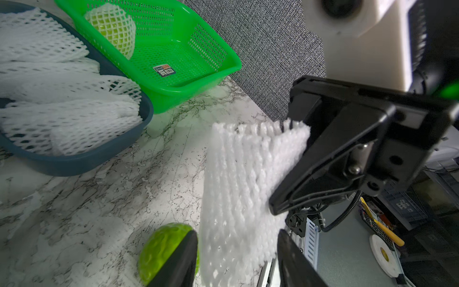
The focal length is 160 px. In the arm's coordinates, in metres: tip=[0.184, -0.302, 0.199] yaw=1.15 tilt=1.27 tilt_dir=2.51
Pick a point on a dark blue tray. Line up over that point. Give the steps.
Dark blue tray: pixel (74, 164)
Spot straight below the gripper: (234, 237)
Error right in the picture ≈ -0.128 m
Error up in the picture ≈ 0.082 m
Picture right, in the arm's axes = (cos(yaw), sin(yaw)) = (cos(1.15), sin(1.15)) = (0.408, 0.913)
Picture up, in the arm's axes = (-sin(yaw), cos(yaw)) = (-0.913, 0.408)
Move = error right · picture right + error up · picture up = -0.128 · (0.408, 0.913) + 0.082 · (-0.913, 0.408) = (-0.127, -0.083) m
Target = tip + move = (0.184, -0.302) + (-0.127, -0.083) = (0.057, -0.385) m
Length of the move = √((-0.127)² + (-0.083)²) = 0.152 m
Lined up before the move (within 0.02 m)? 0.152 ≥ 0.02, so no
